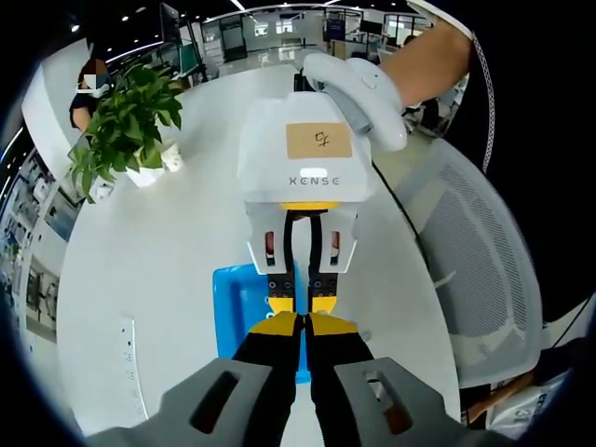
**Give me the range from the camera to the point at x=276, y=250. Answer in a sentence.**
I'd say 5.9 inches.

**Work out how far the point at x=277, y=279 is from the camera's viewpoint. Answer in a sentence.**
I'd estimate 6.0 inches.

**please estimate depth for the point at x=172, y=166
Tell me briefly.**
18.0 inches.

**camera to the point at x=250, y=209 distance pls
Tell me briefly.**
Roughly 5.6 inches from the viewpoint.

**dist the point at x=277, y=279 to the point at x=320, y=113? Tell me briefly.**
4.9 inches or so.

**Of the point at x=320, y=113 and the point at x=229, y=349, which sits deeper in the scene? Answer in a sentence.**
It's the point at x=229, y=349.

